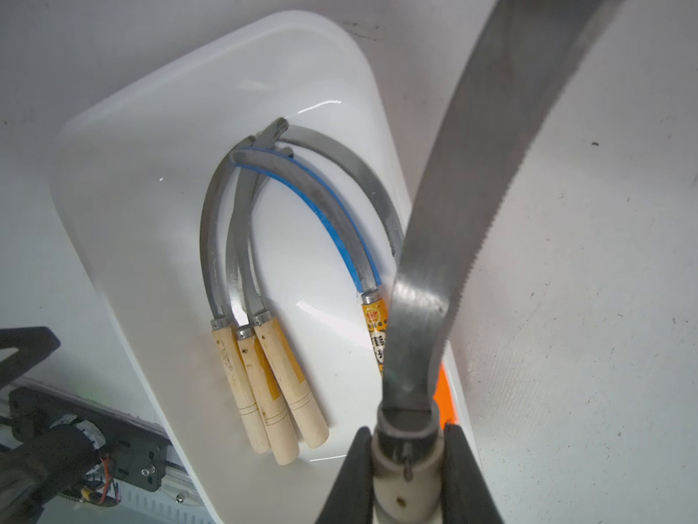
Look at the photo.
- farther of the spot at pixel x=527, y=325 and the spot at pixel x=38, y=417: The spot at pixel x=38, y=417.
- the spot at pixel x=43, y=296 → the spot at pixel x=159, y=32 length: 287 mm.
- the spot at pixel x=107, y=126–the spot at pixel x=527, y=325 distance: 356 mm.
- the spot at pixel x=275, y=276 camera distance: 283 mm.
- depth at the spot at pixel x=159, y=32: 266 mm.
